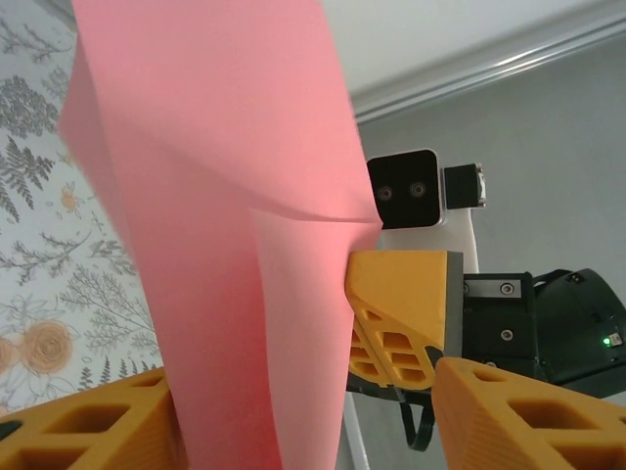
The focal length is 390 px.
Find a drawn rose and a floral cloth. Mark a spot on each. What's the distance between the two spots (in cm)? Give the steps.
Drawn rose: pixel (46, 347), depth ≈ 29.4 cm
Floral cloth: pixel (76, 332), depth ≈ 32.1 cm
Difference across the image ≈ 0.9 cm
Depth difference = 32.1 - 29.4 = 2.7 cm
Distance = sqrt(difference across the image^2 + depth difference^2) = sqrt(0.9^2 + 2.7^2) = 2.8 cm
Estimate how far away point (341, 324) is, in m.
0.116
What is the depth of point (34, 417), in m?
0.066
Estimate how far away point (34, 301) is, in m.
0.294
